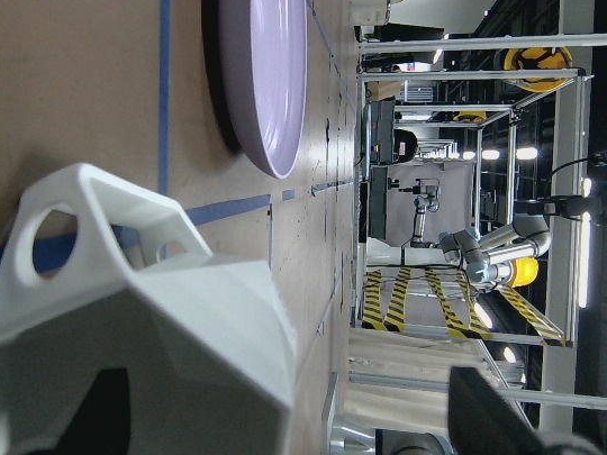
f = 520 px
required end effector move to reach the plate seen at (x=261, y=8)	left by 0.4 cm; up by 16.7 cm; forward by 25.1 cm
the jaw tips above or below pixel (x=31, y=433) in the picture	above
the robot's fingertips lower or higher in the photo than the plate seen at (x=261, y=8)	lower
